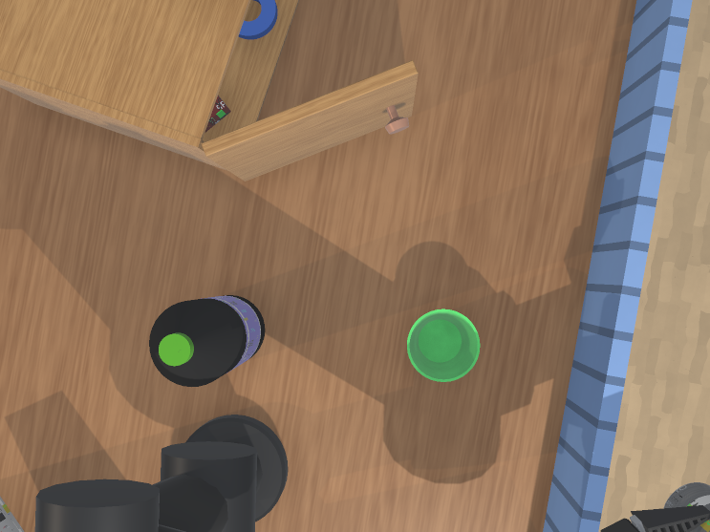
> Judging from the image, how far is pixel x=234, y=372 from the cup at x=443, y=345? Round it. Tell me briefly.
Straight line: 10 inches.
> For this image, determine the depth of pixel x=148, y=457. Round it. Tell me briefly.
Close to 47 inches.
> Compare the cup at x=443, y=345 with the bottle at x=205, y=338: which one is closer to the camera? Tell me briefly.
The bottle, it seems.
